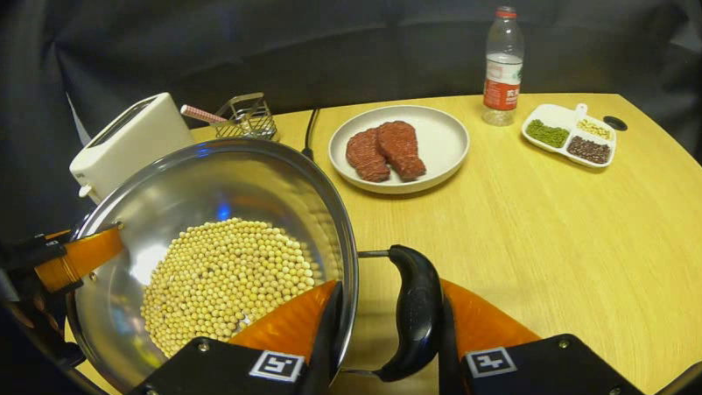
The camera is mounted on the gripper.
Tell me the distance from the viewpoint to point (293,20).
Close to 16.5 in.
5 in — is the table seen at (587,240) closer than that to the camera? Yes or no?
no
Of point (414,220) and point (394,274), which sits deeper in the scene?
The farther one is point (414,220).
